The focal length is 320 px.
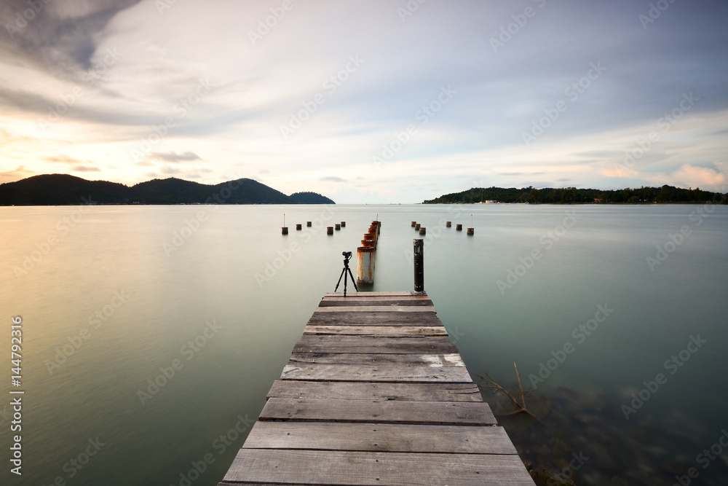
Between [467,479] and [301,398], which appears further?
[301,398]

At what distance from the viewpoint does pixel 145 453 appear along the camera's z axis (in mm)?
4012

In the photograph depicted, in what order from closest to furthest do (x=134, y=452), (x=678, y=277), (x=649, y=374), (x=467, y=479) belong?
(x=467, y=479) < (x=134, y=452) < (x=649, y=374) < (x=678, y=277)

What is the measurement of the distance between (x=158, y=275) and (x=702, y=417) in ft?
52.4

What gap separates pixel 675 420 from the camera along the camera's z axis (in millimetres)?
4570

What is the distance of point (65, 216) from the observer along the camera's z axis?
58312 mm

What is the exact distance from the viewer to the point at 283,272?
14008mm

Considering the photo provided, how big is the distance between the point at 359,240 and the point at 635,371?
20.7 meters

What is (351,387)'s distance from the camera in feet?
11.3

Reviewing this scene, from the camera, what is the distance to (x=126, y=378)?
5.58m

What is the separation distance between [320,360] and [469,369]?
10.2ft

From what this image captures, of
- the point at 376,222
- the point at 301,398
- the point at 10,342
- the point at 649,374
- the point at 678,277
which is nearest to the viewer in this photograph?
the point at 301,398

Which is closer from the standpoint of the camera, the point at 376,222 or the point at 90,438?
the point at 90,438

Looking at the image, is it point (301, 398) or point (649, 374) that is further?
point (649, 374)

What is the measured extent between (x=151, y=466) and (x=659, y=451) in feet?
20.3

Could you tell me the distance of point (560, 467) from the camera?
373 cm

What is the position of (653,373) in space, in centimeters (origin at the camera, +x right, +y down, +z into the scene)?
(521, 234, 582)

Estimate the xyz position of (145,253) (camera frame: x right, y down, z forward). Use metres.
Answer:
(-12.55, 0.58, 18.56)

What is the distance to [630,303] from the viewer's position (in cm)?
973

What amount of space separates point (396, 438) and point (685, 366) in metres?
6.80

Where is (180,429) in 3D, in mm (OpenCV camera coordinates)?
(-2512, 2547, 4422)

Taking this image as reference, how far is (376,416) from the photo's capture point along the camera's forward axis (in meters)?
2.96

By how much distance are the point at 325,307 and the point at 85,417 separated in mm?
3818
